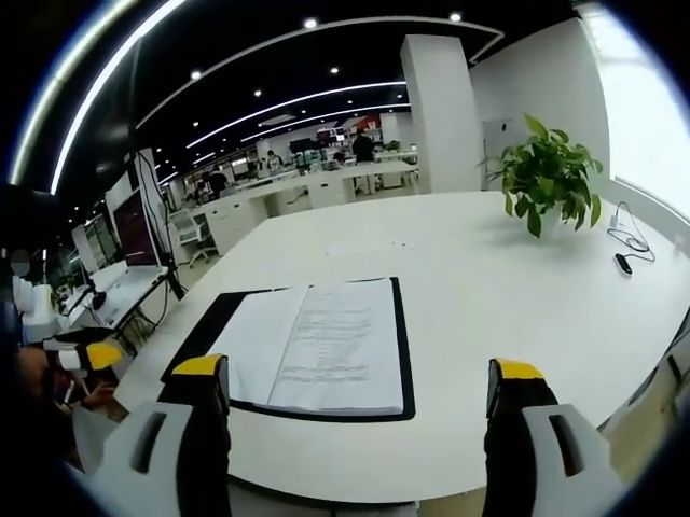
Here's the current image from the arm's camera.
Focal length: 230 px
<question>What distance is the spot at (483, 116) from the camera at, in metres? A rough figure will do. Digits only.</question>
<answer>2.75</answer>
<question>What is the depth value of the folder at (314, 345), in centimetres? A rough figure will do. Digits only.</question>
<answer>35</answer>
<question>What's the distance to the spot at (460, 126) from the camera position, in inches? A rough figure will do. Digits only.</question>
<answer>87</answer>
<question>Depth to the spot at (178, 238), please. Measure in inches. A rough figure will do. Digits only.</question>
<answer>103</answer>
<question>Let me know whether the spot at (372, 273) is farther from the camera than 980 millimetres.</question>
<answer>No.</answer>
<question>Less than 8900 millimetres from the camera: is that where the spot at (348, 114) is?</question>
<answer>Yes.</answer>
